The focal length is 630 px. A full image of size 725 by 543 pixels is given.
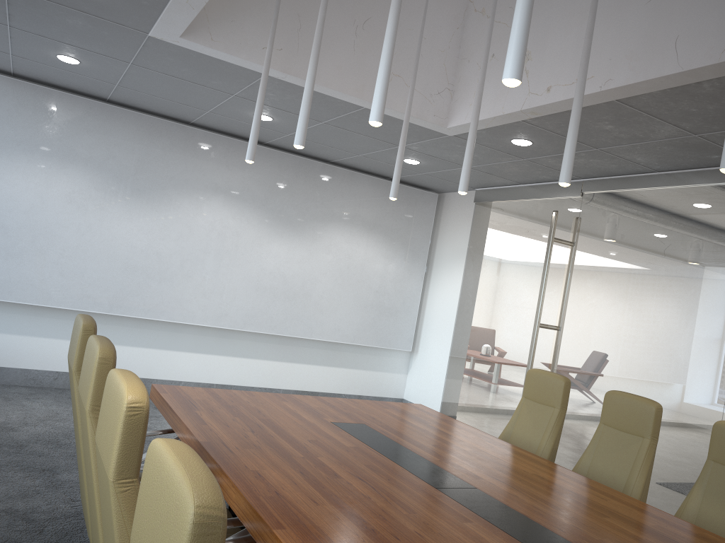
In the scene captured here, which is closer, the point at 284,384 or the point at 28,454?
the point at 28,454

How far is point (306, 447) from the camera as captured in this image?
3450 millimetres

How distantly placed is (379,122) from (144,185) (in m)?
5.33

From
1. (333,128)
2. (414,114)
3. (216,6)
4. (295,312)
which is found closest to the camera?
(216,6)

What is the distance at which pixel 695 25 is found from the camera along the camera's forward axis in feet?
12.8

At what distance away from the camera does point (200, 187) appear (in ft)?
26.2

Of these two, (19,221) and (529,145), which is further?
(19,221)

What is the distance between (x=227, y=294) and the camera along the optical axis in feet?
27.0

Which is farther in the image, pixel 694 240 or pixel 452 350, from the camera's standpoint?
pixel 452 350

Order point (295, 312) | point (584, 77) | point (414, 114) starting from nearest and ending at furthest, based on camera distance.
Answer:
point (584, 77), point (414, 114), point (295, 312)

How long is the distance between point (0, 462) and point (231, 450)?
9.16 feet

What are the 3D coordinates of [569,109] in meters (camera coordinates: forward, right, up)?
(4.98, 1.64, 1.29)

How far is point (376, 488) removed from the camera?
2947 millimetres

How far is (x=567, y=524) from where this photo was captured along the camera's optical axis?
2904 mm

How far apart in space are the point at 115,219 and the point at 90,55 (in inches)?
88.9

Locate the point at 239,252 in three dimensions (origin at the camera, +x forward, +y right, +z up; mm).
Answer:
(8292, -1622, 248)

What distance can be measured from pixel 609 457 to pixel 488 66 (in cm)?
348

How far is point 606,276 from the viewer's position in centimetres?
685

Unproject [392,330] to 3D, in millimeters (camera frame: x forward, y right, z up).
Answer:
(9486, 455, -893)

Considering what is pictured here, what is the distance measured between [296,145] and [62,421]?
409cm

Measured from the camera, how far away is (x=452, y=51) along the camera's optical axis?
20.0 ft

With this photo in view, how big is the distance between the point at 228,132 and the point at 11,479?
16.2 ft

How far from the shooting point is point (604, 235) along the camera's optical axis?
6.95 meters
